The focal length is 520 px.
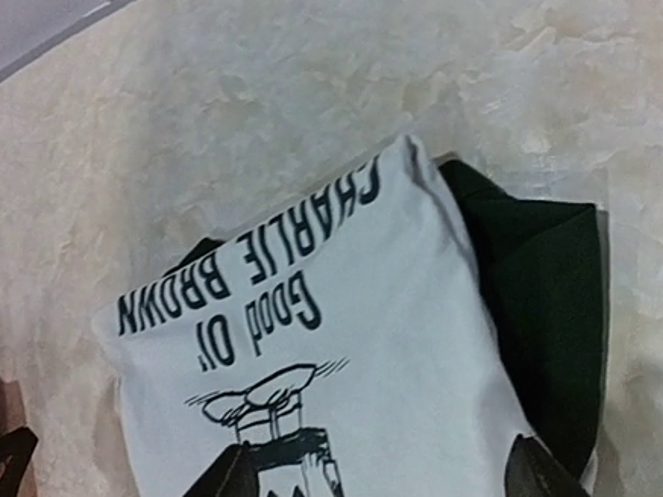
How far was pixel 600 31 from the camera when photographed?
8.12 inches

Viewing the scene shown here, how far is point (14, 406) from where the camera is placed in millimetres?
507

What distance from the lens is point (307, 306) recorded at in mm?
249

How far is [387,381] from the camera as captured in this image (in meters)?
0.22

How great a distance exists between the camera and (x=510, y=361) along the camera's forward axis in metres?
0.21

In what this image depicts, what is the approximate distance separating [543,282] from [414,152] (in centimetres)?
7.7

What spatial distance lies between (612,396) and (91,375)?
39.3 centimetres

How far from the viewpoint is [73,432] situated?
1.416 feet

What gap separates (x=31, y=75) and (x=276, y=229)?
0.44 metres

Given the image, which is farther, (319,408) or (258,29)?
(258,29)

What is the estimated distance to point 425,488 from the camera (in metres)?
0.20

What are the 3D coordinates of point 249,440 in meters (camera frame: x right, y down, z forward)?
(-0.044, 0.101, 0.258)

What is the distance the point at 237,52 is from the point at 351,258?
0.593ft

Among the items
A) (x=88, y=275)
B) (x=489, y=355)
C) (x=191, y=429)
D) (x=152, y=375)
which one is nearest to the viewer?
(x=489, y=355)

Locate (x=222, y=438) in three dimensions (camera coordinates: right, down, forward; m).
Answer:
(-0.061, 0.105, 0.268)

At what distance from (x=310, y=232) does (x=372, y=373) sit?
0.249 feet

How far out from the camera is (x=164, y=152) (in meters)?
0.36

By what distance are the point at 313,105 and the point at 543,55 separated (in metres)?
0.13

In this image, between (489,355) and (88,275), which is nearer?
(489,355)

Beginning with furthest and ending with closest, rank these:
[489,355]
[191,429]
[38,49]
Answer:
[38,49] > [191,429] > [489,355]

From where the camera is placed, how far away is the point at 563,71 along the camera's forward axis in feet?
0.71

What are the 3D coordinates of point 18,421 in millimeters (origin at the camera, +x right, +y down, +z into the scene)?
(-360, 204, 502)

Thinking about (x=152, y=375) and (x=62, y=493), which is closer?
(x=152, y=375)
